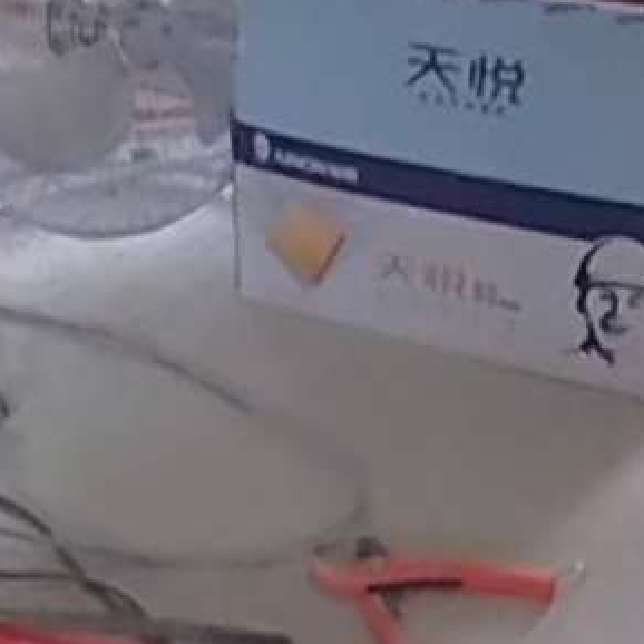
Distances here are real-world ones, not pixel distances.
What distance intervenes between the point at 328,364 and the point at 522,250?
0.236 meters

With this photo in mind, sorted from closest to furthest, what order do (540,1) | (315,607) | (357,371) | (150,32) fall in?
1. (315,607)
2. (540,1)
3. (357,371)
4. (150,32)

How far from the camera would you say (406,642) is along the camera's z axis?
47.37 inches

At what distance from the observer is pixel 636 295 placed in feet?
4.895

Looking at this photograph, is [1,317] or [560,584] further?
[1,317]

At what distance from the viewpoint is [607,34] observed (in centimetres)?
139.1

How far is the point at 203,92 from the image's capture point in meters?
1.784

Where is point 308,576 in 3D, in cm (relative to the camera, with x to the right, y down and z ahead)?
(-1.2, 22.0, 127.4)

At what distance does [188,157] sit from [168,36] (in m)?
0.237

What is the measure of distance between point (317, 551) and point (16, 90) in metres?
0.681

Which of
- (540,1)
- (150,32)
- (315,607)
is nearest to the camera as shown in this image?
(315,607)

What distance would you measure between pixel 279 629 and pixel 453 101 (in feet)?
1.834

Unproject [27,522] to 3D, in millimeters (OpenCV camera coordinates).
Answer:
(-260, 178, 1320)

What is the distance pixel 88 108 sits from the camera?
169.8cm

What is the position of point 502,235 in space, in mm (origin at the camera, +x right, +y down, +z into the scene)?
(184, -88, 1513)

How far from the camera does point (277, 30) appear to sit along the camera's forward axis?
149.4 cm

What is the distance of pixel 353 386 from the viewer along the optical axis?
1522 millimetres

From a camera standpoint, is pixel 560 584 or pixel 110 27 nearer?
pixel 560 584

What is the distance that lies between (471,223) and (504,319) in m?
0.108

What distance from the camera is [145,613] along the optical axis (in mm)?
1204

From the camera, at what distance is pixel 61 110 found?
5.536 feet

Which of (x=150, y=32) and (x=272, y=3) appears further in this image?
(x=150, y=32)

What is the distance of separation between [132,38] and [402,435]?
569 mm
